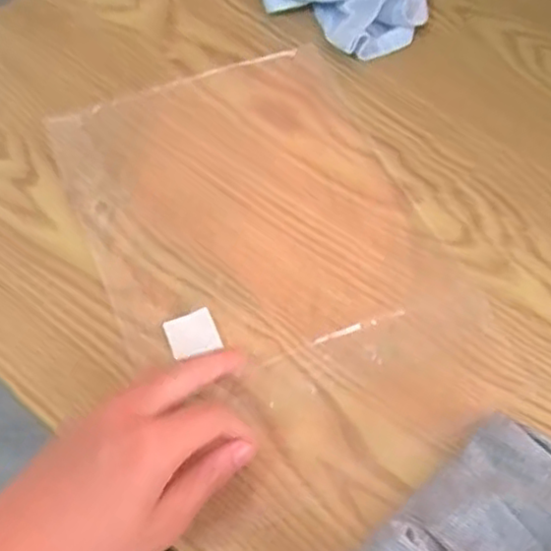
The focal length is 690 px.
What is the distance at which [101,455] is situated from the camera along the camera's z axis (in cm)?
29.4

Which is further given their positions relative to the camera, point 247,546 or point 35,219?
point 35,219

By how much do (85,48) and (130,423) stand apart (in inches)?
15.79

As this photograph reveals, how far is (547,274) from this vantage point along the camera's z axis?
0.457m

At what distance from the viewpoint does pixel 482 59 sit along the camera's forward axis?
604 mm

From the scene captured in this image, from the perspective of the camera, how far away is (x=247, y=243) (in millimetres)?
471

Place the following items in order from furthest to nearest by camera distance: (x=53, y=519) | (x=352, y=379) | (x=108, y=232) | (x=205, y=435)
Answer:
(x=108, y=232) > (x=352, y=379) > (x=205, y=435) > (x=53, y=519)

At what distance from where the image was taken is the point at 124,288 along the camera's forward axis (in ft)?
1.470

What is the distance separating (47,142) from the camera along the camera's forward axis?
535 mm

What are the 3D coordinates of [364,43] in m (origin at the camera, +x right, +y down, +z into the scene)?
(0.071, -0.179, 0.593)

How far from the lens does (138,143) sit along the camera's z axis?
527mm

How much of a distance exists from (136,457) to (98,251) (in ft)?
0.676

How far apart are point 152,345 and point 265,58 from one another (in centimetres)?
27.5

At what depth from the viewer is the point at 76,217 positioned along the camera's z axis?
1.607 feet

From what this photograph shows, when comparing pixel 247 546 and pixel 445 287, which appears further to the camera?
pixel 445 287

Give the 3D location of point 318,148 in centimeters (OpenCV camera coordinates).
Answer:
(3.1, -8.9, 53.1)

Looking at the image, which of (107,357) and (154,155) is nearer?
(107,357)

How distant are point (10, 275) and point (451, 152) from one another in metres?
0.327

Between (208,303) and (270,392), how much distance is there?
7.7 centimetres

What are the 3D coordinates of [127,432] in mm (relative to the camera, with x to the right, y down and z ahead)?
(-66, 70, 298)

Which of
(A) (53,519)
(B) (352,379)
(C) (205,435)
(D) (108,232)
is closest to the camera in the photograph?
(A) (53,519)

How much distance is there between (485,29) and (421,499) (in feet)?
1.417

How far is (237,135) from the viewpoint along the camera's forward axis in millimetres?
531
